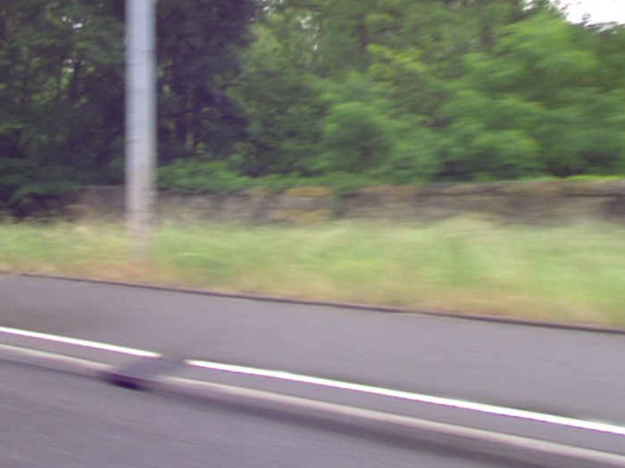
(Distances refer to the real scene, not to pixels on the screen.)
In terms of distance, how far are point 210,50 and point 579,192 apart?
1022 cm

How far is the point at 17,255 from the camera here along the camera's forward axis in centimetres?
1233

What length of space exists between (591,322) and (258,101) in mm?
15698

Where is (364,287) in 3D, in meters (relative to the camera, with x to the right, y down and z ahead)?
(0.49, 0.51, 9.07)

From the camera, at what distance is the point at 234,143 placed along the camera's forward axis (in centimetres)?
2132

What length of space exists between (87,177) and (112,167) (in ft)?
2.70

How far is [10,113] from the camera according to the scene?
17.9 m

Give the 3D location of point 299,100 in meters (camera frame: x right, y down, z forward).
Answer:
(-0.35, -3.19, 21.78)

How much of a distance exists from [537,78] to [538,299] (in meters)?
7.11

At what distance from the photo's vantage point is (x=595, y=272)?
9.19 metres

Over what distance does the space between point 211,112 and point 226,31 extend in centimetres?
256

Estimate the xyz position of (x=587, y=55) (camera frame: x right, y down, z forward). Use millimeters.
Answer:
(4419, -2850, 14998)

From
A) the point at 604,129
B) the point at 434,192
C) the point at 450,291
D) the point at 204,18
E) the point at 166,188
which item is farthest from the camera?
the point at 204,18

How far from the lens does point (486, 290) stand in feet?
27.7

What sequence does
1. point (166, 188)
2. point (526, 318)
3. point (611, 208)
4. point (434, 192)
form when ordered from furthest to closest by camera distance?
point (166, 188) → point (434, 192) → point (611, 208) → point (526, 318)

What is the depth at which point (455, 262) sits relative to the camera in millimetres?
8967

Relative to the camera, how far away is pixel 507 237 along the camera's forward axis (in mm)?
10208

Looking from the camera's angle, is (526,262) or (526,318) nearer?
(526,318)

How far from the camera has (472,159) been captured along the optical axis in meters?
14.2

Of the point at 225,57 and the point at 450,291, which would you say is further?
the point at 225,57

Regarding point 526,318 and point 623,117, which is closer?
point 526,318

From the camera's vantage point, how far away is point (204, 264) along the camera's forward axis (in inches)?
393

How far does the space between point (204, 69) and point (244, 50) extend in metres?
1.36
